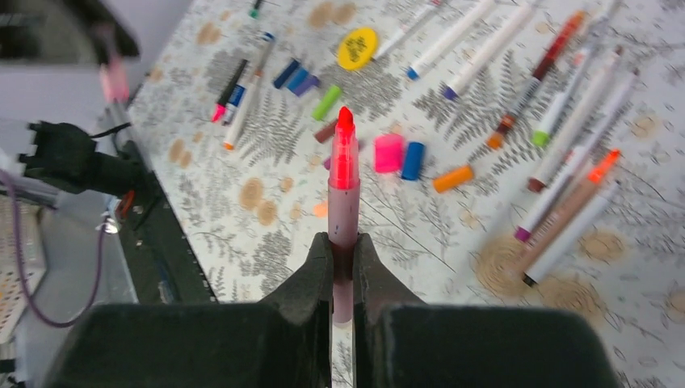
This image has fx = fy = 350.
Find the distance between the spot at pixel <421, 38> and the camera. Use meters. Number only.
0.336
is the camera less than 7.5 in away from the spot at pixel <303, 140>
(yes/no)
no
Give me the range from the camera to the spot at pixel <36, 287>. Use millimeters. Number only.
719
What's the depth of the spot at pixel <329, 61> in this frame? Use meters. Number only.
0.402
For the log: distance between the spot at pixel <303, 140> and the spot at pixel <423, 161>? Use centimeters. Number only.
15.0
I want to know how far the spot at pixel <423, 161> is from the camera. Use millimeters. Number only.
299
